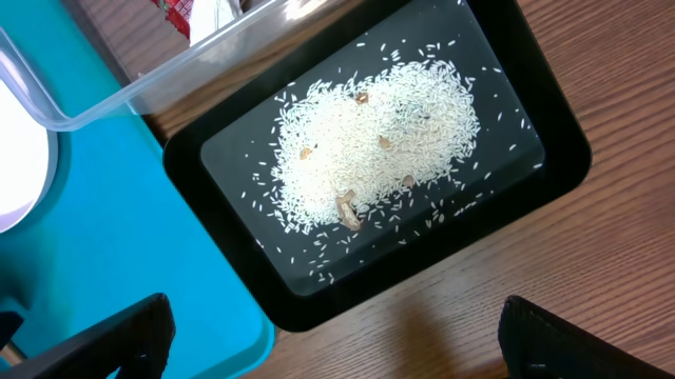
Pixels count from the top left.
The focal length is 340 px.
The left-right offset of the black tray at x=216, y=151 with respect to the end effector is 0.103 meters left.
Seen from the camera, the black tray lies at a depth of 0.295 meters.
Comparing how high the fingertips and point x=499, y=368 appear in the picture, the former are higher.
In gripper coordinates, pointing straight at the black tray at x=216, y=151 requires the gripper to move down.
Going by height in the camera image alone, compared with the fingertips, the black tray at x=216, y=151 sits higher.
